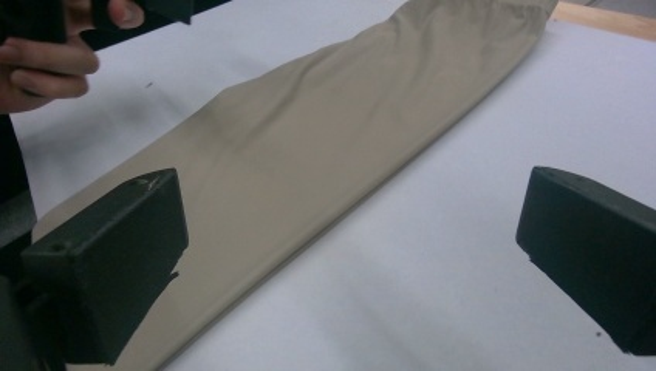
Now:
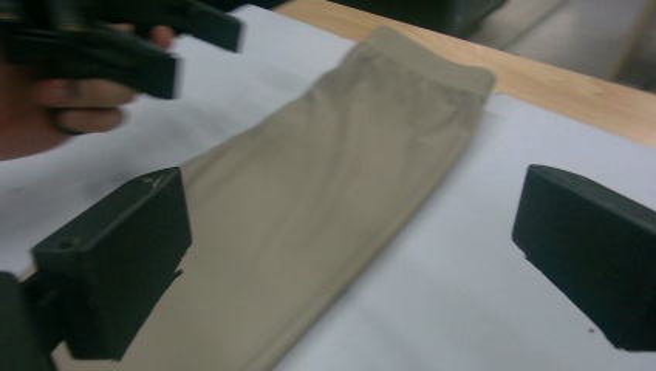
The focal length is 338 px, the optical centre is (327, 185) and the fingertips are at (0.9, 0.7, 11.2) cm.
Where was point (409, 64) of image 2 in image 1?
out of view
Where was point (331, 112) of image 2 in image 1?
[414, 30]
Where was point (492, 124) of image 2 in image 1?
[552, 39]
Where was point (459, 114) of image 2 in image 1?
[527, 25]
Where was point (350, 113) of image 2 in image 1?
[432, 30]
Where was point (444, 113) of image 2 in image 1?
[514, 25]
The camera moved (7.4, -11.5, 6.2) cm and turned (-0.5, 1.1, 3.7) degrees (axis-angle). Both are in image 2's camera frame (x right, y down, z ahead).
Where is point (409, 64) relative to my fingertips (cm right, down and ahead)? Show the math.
Match in image 1: out of view, so can't triangulate
Depth ≈ 29.4 cm
Right of the camera = (x − centre x) × depth / focal length = (409 − 327) × 29.4 / 338 = 7.1 cm
Down from the camera = (y − centre y) × depth / focal length = (64 − 185) × 29.4 / 338 = -10.5 cm
From the fingertips = (right, down, depth) − fingertips = (7.1, -10.5, 29.4) − (0.9, 0.7, 11.2) = (6.2, -11.2, 18.2) cm
Between the fingers? no
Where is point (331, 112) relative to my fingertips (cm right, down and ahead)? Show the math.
Match in image 1: (414, 30)
Lens distortion: small
Corrected for the turn = (414, 30) rotated by (0.5, -1.1, -3.7) degrees = (397, 22)
Parallax in y = 22 − 112 = -90 px
Pixels from centre = 22 − 185 = -163 px
Depth = (focal length × move down − pixels from centre × move ahead) / parallax = (338 × (-11.5) − (-163) × 6.2) / (-90) = (-3887 − (-1010.6)) / (-90) = -2876.4 / (-90) = 32.0 cm
Right of the camera = (x − centre x) × depth / focal length = (331 − 327) × 32.0 / 338 = 0.4 cm
Down from the camera = (y − centre y) × depth / focal length = (112 − 185) × 32.0 / 338 = -6.9 cm
From the fingertips = (right, down, depth) − fingertips = (0.4, -6.9, 32.0) − (0.9, 0.7, 11.2) = (-0.5, -7.6, 20.8) cm
Between the fingers? no
